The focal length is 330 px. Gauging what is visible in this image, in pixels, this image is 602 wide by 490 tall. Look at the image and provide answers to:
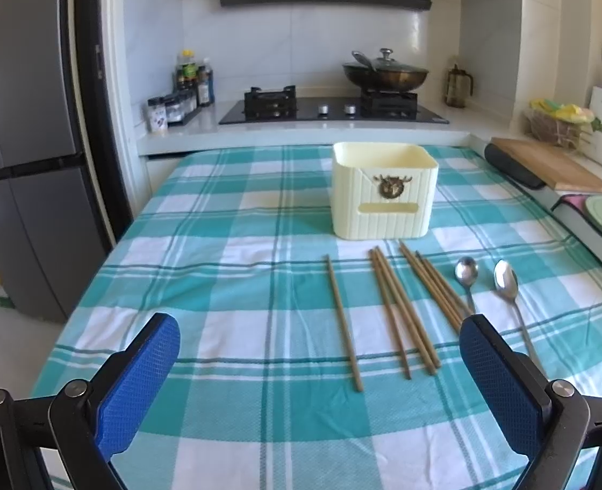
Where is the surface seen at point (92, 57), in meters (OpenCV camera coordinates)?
(-0.568, -0.482, 0.654)

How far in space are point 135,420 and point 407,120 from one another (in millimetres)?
1049

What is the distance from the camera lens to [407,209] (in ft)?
1.60

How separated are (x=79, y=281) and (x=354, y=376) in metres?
1.20

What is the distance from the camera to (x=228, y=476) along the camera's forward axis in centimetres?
22.7

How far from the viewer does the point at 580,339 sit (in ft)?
1.00

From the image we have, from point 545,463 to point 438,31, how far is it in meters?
1.59

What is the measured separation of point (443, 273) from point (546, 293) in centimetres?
16.9

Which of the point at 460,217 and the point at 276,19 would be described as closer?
the point at 460,217

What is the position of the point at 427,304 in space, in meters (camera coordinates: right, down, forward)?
(0.158, 0.077, 0.394)

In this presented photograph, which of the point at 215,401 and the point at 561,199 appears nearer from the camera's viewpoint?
the point at 215,401

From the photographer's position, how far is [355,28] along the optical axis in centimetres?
117.5

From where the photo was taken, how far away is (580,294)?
369 millimetres

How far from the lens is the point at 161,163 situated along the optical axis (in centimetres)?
91.4

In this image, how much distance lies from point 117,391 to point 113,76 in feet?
2.98

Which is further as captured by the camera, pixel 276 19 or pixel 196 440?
pixel 276 19

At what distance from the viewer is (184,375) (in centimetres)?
31.7

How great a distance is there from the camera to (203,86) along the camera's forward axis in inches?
47.08

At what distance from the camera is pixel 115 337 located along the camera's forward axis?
35.1 centimetres

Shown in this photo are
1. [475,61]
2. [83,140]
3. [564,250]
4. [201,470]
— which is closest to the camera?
[201,470]

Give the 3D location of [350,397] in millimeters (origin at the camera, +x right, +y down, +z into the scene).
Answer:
(46, 148, 295)

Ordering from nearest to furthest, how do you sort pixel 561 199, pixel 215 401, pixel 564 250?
pixel 215 401 < pixel 564 250 < pixel 561 199

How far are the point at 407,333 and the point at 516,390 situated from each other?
0.31m
